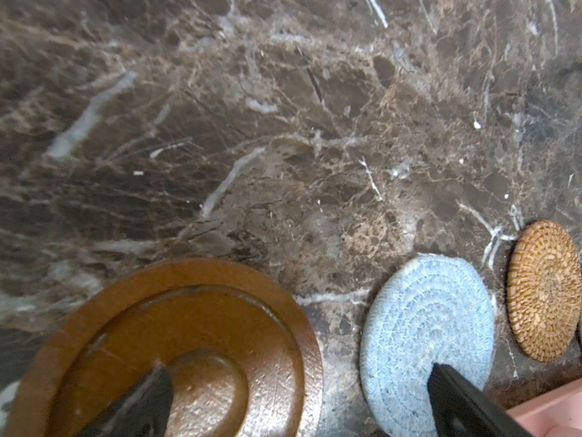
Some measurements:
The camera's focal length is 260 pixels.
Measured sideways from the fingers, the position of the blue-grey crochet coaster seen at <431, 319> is 8 centimetres to the right.
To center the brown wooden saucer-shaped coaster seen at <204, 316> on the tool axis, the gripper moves 4 centimetres to the left and 1 centimetre up.
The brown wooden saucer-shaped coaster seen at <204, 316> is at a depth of 10 centimetres.
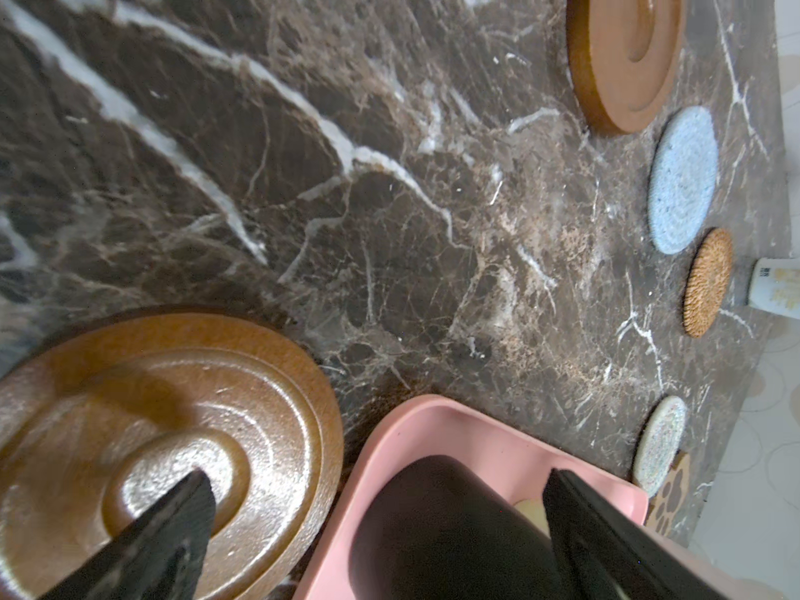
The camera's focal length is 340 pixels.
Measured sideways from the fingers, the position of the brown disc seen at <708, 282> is 33 centimetres to the right.
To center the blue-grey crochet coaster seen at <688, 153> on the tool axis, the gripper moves 24 centimetres to the right and 7 centimetres up.
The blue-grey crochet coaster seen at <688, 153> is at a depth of 26 centimetres.
